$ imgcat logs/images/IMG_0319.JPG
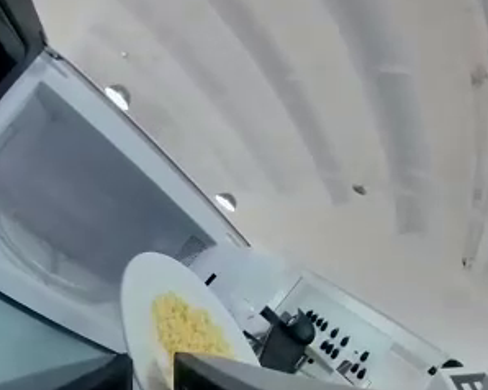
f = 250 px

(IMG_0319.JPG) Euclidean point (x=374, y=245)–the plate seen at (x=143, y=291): 5475 mm
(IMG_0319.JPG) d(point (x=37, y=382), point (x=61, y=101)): 236 mm
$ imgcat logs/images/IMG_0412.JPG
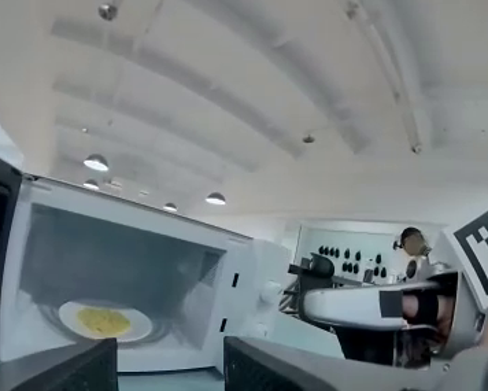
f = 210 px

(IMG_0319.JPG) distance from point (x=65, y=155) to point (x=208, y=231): 336 mm
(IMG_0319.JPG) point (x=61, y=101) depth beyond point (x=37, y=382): 140 mm
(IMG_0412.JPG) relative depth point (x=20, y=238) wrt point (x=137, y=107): -3722 mm
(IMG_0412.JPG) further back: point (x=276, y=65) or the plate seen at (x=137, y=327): point (x=276, y=65)
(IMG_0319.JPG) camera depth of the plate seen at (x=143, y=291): 123 mm
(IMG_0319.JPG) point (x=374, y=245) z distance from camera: 4861 mm
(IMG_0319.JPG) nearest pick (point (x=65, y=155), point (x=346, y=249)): point (x=65, y=155)
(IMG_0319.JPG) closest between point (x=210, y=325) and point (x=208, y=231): point (x=210, y=325)
